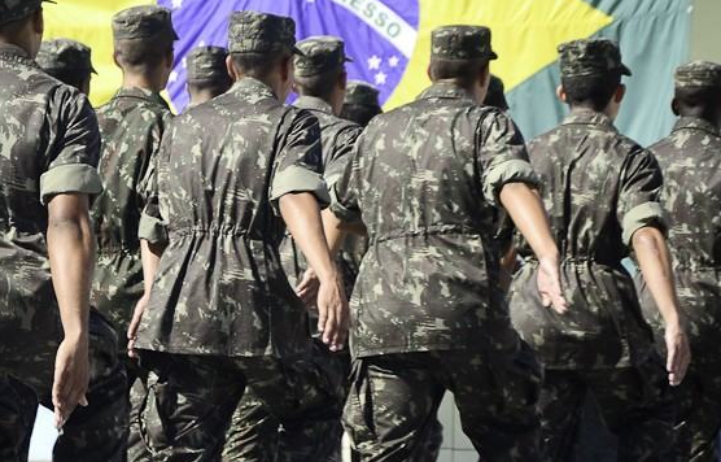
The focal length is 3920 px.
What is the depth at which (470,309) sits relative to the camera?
47.2 feet

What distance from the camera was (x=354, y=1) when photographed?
1003 inches

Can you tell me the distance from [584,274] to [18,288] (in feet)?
15.1

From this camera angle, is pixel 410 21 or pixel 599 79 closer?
pixel 599 79

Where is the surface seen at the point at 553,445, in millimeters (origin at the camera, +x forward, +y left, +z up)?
(16479, -810, -902)

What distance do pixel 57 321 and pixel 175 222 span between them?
8.75ft

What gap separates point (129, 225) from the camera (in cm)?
1764

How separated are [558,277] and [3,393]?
2001 mm

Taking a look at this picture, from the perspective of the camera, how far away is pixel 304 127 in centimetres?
1502

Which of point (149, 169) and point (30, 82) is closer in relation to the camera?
point (30, 82)

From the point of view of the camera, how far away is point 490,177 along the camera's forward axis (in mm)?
14002

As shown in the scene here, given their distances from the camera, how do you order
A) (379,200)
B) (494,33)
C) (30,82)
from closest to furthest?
(30,82)
(379,200)
(494,33)

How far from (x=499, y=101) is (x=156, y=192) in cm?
504

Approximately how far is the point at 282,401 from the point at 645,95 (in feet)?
29.1

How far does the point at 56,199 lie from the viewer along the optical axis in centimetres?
1220

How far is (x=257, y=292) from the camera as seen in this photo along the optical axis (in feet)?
48.7

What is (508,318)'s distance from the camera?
1462 cm

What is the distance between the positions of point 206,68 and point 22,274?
18.6 feet

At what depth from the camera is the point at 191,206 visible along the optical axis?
15204 mm

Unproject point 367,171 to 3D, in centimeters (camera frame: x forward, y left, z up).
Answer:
(1513, -3, 23)

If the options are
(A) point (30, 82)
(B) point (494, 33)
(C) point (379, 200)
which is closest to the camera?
(A) point (30, 82)

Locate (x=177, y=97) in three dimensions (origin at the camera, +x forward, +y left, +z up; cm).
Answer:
(2618, 123, 89)
